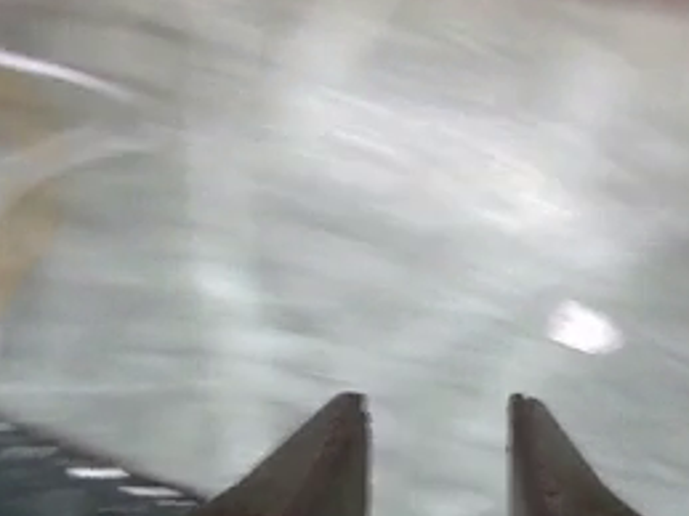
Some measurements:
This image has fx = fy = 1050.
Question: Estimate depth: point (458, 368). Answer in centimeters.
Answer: 22.9 cm.

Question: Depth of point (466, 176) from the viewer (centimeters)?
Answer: 21.7 cm.

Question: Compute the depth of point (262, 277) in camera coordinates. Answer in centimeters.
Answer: 24.6 cm.

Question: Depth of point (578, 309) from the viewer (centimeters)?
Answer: 21.3 cm.

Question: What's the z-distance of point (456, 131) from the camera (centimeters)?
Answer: 21.6 cm.

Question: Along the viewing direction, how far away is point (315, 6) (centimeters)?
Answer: 22.4 cm.

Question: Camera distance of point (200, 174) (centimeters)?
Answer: 24.6 cm.

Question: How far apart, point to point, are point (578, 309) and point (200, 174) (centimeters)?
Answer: 9.2 cm.

